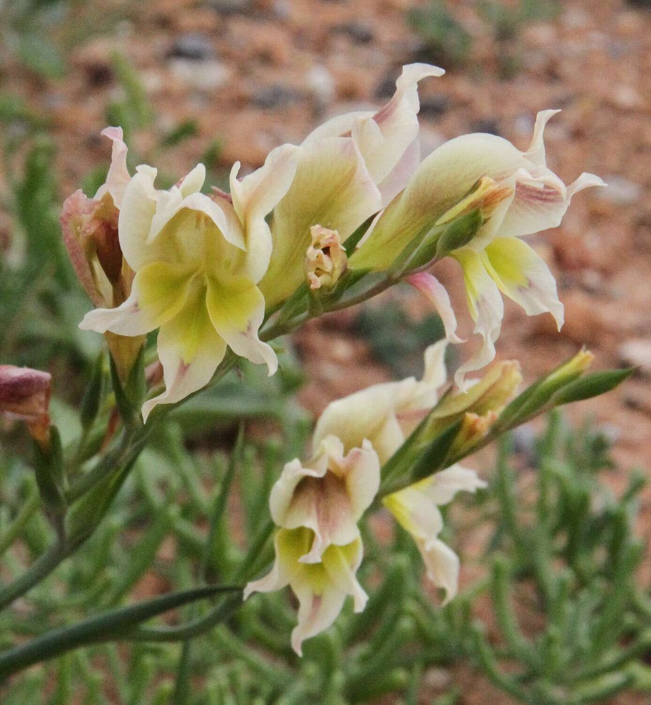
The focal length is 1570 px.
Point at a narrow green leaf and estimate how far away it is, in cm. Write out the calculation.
Position in the image: (50, 472)
Edge pixels: (50, 426), (53, 511)
Apparent span = √((53 − 50)² + (511 − 426)²) = 85 px
Physical span ≈ 1.6 cm
Depth = focal length × physical span / apparent span = 1570 × 1.6 / 85 = 29.6 cm
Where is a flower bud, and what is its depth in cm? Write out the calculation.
Position in the image: (476, 398)
Edge pixels: (422, 433), (520, 371)
Apparent span = √((520 − 422)² + (433 − 371)²) = 116 px
Physical span ≈ 2.2 cm
Depth = focal length × physical span / apparent span = 1570 × 2.2 / 116 = 29.8 cm
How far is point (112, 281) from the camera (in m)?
0.28
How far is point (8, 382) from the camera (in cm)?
28.1
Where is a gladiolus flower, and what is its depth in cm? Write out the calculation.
Position in the image: (497, 233)
Edge pixels: (461, 385), (491, 135)
Apparent span = √((491 − 461)² + (385 − 135)²) = 252 px
Physical span ≈ 4.4 cm
Depth = focal length × physical span / apparent span = 1570 × 4.4 / 252 = 27.4 cm
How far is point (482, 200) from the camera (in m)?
0.27
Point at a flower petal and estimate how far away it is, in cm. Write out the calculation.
Position in the image: (316, 204)
Edge pixels: (267, 306), (355, 146)
Apparent span = √((355 − 267)² + (306 − 146)²) = 183 px
Physical span ≈ 3.1 cm
Depth = focal length × physical span / apparent span = 1570 × 3.1 / 183 = 26.6 cm
